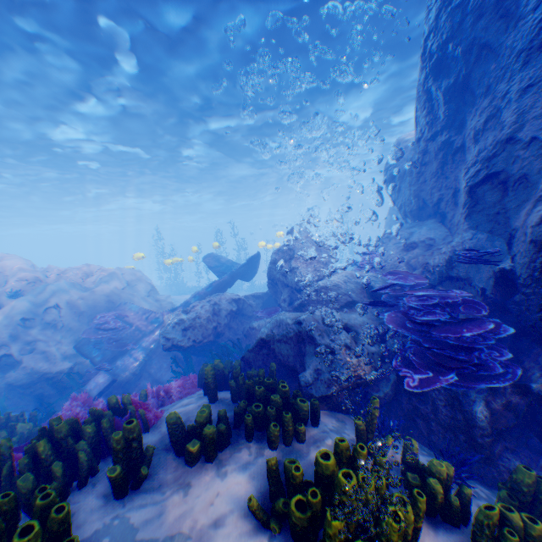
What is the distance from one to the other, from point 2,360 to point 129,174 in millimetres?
20828

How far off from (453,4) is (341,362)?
7.92 meters

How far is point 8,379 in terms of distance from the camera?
9.62m

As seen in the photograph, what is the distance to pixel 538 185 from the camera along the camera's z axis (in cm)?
445

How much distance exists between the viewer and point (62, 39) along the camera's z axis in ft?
33.1

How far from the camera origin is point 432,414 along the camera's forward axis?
4.34 meters

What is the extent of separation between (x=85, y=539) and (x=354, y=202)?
43.2 metres

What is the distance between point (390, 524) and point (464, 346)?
118 inches

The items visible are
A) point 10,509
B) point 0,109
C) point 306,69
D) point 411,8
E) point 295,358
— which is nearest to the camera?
point 10,509

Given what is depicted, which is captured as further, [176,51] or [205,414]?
[176,51]

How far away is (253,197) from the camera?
137ft

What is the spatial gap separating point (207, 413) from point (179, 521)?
40.3 inches

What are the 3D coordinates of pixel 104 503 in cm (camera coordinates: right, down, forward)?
(-179, 251, 292)

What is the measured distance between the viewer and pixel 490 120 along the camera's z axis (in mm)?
5633

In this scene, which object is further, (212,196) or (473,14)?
(212,196)

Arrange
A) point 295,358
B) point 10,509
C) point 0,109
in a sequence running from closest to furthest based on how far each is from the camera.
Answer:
point 10,509 → point 295,358 → point 0,109

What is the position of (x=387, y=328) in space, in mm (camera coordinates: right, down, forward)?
(2489, 1222, 5793)

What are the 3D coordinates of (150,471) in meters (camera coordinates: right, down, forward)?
(-1.48, 2.45, 3.32)

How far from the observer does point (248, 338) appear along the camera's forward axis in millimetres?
9547

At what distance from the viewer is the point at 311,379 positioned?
476cm

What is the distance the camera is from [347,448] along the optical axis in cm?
269

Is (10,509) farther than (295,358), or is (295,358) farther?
(295,358)

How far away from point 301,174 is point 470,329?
29.8 meters
